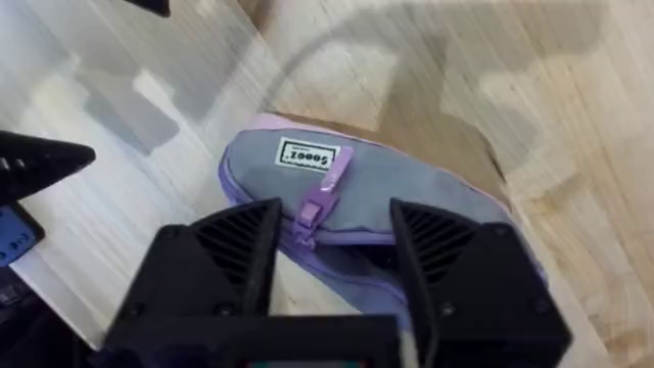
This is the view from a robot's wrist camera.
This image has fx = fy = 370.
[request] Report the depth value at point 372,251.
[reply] 0.227 m
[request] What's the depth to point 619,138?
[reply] 0.256 m
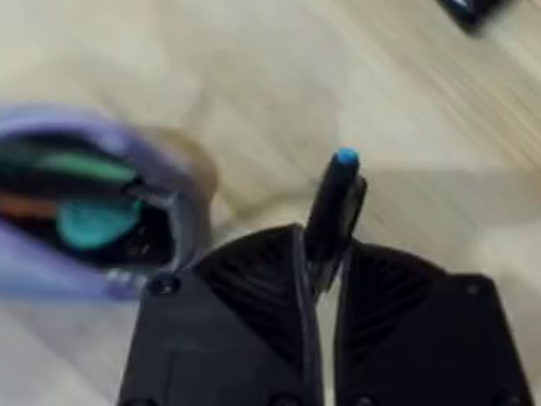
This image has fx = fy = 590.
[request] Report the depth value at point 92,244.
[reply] 0.310 m
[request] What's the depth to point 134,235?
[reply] 0.321 m
